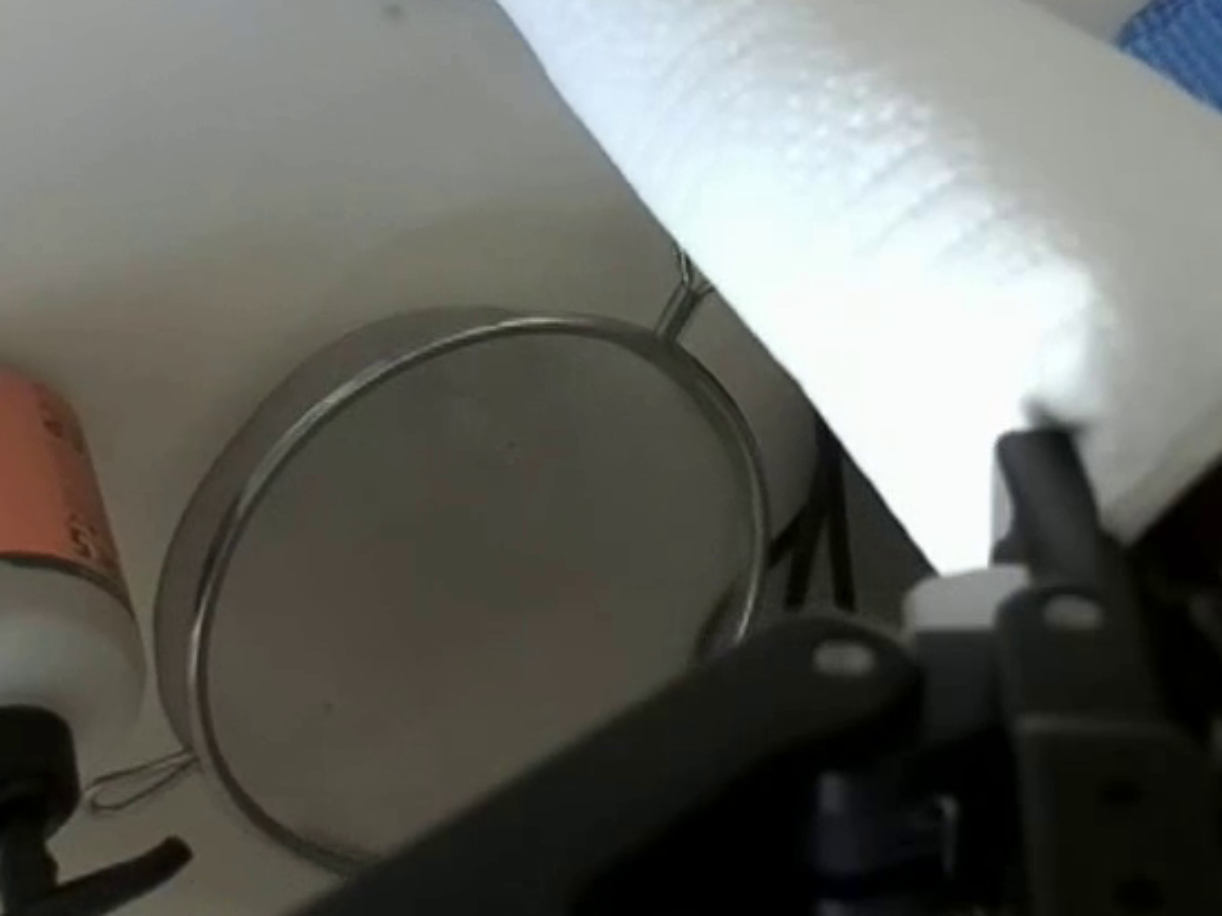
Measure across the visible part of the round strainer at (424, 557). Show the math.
Actual size: about 20.1 cm
Opposite edges: (168, 715), (717, 379)
Apparent size = sqrt((717 - 168)^2 + (715 - 379)^2) = 644 px
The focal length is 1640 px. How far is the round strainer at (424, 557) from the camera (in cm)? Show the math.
Depth = focal length * actual size / apparent size = 1640 * 20.1 / 644 = 51.2 cm
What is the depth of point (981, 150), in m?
0.18
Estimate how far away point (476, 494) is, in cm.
54.2
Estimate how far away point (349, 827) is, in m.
0.53
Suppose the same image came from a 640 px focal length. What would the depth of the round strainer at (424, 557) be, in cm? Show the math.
Depth = focal length * actual size / apparent size = 640 * 20.1 / 644 = 20.0 cm
